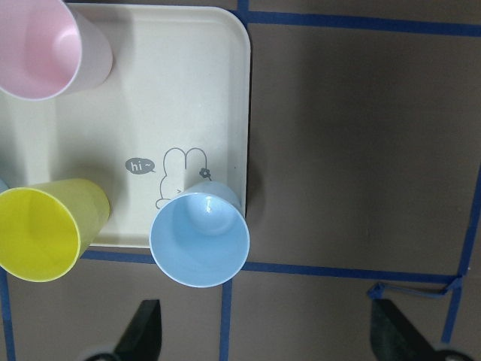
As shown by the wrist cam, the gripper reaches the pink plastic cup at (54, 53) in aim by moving up.
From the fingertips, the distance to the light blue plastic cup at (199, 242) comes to 17.8 cm.
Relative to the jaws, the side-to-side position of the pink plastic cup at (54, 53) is 17.9 cm to the left.
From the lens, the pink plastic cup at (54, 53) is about 30.5 cm away.
